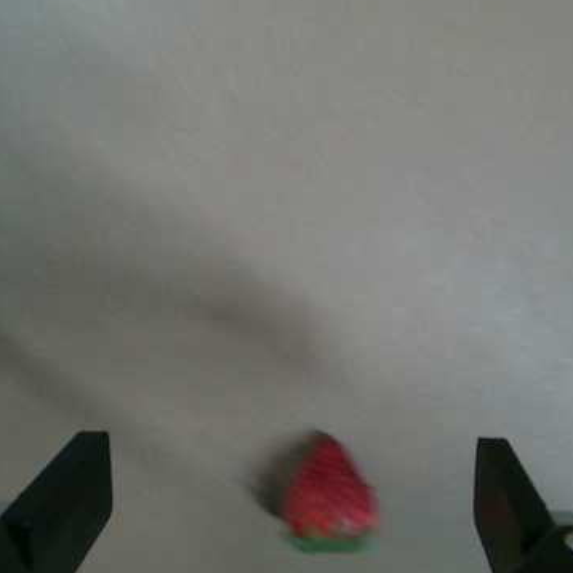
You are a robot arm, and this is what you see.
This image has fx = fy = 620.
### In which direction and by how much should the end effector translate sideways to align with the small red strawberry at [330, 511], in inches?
0.4 inches to the right

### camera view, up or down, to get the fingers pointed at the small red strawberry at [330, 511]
down

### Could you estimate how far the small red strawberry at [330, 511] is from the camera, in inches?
about 7.7 inches

